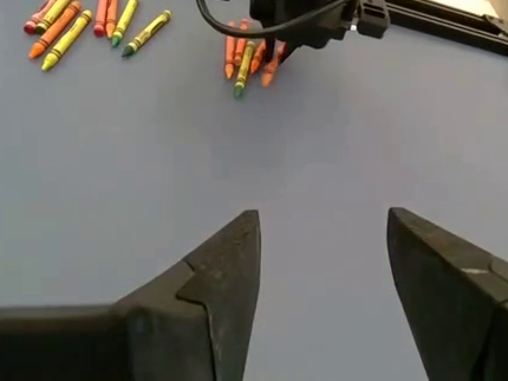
measured fingertip distance to the orange crayon at pixel (46, 39): 0.344 meters.
